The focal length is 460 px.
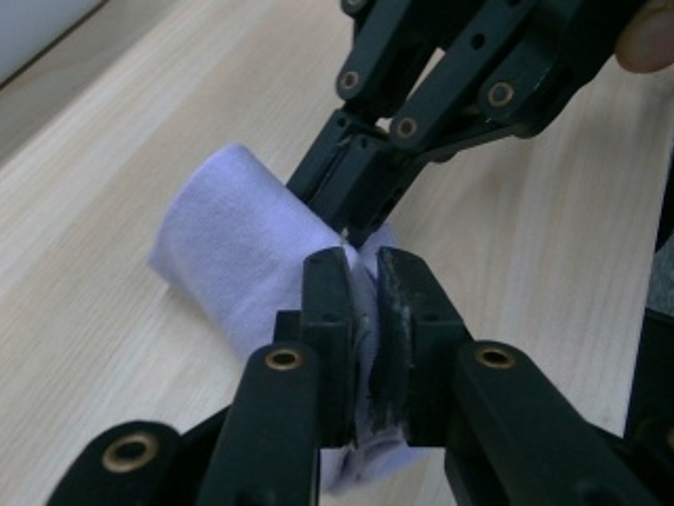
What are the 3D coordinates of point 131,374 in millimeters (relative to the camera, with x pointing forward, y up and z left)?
(137, -37, 63)

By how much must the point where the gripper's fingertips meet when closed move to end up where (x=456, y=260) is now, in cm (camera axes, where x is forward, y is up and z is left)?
(4.8, 0.5, -3.5)

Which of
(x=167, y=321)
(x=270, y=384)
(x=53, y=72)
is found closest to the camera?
(x=270, y=384)

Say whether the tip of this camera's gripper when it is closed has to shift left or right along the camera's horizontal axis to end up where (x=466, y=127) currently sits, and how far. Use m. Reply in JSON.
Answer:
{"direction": "right", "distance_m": 0.024}

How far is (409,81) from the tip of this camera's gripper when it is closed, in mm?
58

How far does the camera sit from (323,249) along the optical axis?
0.091 m

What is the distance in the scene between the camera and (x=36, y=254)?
154 mm

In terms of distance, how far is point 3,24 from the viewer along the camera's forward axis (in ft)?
0.571

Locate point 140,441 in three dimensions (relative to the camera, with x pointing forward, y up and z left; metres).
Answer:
(0.057, -0.024, 0.025)

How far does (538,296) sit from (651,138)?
96 mm

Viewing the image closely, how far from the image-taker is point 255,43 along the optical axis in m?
0.211

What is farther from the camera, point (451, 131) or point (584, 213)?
point (584, 213)

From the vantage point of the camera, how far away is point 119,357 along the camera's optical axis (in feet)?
0.457

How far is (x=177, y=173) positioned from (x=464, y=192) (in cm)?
10.9

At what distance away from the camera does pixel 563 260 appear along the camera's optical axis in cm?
16.3

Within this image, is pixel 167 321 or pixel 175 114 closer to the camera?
pixel 167 321

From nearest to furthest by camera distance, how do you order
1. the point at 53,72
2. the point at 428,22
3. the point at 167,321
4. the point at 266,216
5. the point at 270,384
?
1. the point at 270,384
2. the point at 266,216
3. the point at 428,22
4. the point at 167,321
5. the point at 53,72

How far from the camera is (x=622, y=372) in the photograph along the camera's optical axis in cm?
14.5

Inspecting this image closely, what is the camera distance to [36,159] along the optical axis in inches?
6.82

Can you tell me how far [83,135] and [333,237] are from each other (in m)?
0.137

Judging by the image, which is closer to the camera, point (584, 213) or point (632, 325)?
point (632, 325)

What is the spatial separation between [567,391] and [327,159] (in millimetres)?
102

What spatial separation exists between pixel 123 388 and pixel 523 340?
0.126 meters

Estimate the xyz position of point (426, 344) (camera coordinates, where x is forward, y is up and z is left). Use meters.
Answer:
(0.070, -0.014, -0.013)

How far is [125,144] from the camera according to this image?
0.587 feet

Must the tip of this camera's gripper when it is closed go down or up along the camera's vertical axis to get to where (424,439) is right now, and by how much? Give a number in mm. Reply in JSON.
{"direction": "down", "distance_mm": 22}
